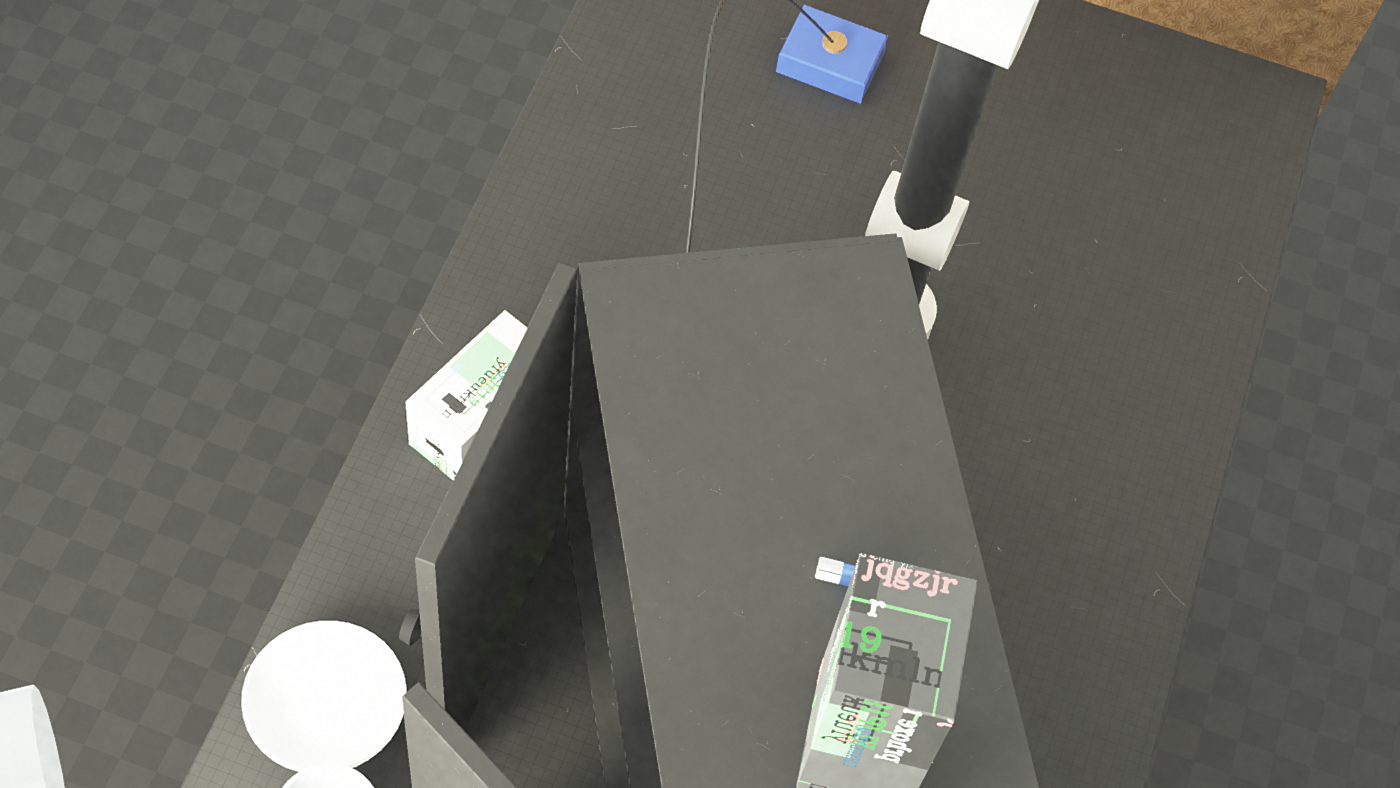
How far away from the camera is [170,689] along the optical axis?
102.82 inches

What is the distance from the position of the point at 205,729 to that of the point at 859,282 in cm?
140.8

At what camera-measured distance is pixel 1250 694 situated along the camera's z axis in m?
2.73

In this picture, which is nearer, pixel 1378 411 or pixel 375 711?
pixel 375 711

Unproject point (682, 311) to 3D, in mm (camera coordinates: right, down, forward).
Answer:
(-12, -57, 1461)

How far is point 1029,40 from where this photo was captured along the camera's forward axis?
6.930 ft

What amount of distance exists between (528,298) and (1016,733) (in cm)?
75.1

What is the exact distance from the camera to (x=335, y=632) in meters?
1.71

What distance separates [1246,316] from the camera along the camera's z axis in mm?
1972

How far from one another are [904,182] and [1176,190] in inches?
16.92

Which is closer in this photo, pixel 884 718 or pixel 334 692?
pixel 884 718

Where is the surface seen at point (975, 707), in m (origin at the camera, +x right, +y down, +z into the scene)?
(0.175, 0.199, 1.336)

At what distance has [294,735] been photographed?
169.4cm

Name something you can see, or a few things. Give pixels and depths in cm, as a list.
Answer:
- bowl [323,696]: 171.3 cm

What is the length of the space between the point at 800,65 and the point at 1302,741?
3.983 feet

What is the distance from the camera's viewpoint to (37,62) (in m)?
3.06

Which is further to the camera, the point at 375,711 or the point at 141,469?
the point at 141,469

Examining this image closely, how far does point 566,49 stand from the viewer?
205.9 centimetres
